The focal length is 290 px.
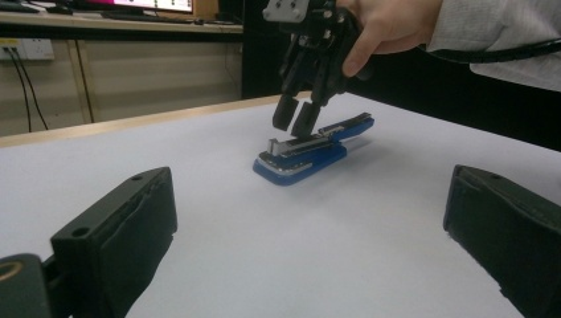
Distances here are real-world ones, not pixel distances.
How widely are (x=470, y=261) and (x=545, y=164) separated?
346 mm

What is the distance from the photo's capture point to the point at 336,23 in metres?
0.287

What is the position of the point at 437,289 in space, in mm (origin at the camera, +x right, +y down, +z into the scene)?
(115, 96, 209)

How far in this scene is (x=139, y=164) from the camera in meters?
0.320

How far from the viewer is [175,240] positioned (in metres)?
0.227

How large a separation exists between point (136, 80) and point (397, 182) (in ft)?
4.251

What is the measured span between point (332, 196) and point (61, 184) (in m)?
0.268

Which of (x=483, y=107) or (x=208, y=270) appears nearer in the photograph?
(x=208, y=270)

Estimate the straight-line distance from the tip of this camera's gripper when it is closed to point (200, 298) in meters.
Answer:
0.124

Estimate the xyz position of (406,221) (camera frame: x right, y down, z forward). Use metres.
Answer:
(0.123, 0.061, 0.279)

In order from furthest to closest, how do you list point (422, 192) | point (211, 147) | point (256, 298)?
point (211, 147), point (422, 192), point (256, 298)

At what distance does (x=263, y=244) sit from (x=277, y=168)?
0.102 metres

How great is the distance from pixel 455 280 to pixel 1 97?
4.739 feet

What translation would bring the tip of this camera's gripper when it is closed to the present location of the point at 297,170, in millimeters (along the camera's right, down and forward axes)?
(9, 5, 206)

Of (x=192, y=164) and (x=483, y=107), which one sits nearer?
(x=192, y=164)

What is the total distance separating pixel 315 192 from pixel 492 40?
0.746ft

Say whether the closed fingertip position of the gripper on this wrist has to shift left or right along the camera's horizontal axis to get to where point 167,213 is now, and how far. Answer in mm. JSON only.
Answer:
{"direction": "left", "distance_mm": 44}

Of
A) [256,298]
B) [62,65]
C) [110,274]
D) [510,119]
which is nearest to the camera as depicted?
[110,274]

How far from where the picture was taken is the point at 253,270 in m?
0.208

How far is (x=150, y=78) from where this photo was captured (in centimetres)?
133.1

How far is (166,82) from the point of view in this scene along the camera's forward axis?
4.548ft

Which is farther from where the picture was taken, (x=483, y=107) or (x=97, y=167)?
(x=483, y=107)

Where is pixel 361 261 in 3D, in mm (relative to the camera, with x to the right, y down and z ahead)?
(64, 81, 227)

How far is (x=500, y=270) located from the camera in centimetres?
7.3

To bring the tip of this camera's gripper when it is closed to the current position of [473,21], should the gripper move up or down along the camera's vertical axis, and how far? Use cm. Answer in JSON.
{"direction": "up", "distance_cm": 13.9}

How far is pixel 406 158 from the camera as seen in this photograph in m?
0.412

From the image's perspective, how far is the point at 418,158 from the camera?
0.417 meters
